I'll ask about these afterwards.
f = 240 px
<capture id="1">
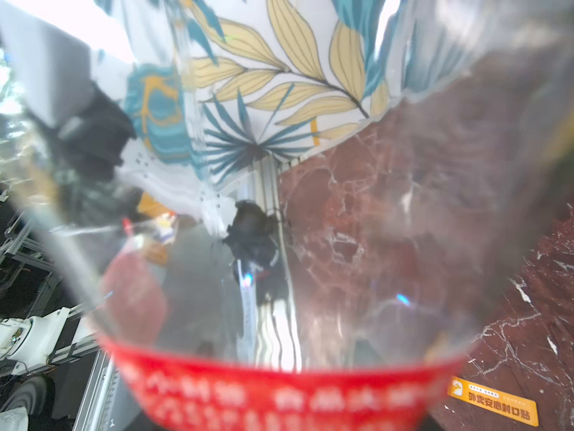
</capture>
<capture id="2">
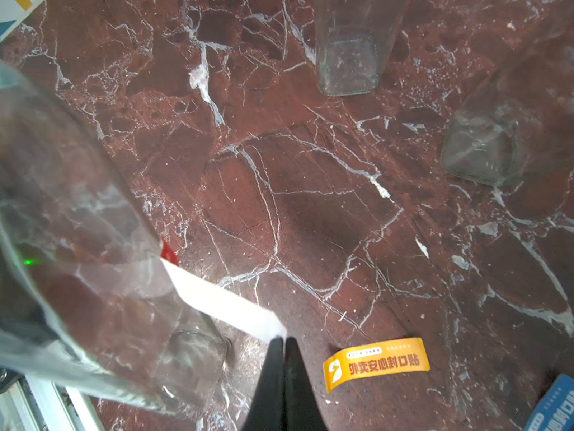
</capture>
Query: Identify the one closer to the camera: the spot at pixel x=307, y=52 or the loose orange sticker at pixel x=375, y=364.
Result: the loose orange sticker at pixel x=375, y=364
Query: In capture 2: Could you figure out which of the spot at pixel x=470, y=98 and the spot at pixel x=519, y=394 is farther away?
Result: the spot at pixel x=470, y=98
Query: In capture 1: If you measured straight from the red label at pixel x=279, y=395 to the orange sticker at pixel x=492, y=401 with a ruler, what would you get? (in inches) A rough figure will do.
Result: 10 inches
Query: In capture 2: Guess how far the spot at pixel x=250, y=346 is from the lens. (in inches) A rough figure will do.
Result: 8 inches
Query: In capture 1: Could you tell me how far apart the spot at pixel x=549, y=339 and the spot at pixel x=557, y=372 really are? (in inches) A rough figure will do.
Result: 1 inch
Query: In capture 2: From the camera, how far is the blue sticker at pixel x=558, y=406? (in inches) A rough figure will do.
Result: 7 inches
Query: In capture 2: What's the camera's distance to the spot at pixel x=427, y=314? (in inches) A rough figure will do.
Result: 7 inches
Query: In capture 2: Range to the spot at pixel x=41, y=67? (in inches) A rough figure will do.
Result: 11 inches
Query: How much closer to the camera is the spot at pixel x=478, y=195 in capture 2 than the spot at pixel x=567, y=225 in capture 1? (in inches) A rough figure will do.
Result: 5 inches
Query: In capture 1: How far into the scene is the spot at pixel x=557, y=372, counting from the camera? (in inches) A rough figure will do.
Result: 11 inches
